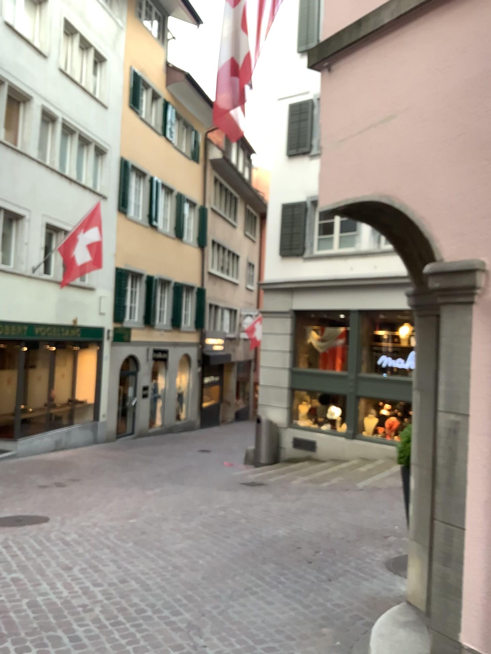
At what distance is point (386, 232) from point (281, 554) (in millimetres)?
3088

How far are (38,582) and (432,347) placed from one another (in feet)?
11.4

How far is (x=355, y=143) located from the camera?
3.23m

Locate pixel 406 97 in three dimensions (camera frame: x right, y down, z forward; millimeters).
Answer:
(847, -1208, 2932)

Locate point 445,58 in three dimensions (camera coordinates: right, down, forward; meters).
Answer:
(0.98, -1.32, 2.74)

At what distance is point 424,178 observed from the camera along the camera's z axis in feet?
9.21

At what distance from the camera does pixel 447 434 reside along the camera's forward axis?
2.63 m

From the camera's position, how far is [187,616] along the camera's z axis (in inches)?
151

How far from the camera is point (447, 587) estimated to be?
256cm

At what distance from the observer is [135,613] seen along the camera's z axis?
383 cm

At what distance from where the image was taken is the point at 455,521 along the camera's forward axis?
253cm

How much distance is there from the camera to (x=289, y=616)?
391 cm

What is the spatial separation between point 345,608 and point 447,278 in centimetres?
270

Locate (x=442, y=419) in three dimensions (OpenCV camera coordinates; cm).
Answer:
(95, 45, 268)

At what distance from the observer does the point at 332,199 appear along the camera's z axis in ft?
10.8
